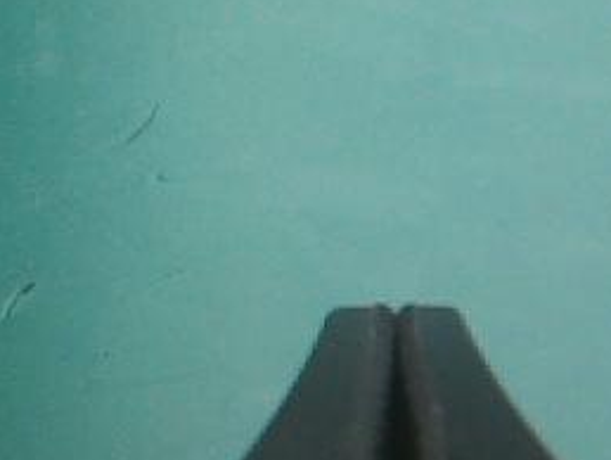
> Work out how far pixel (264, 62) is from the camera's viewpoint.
20.0 cm
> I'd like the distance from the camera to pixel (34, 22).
20.5 cm
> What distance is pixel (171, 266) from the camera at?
19.0 cm
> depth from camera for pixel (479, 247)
18.8 cm
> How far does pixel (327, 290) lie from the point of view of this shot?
18.7 cm
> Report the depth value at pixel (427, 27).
20.0 cm
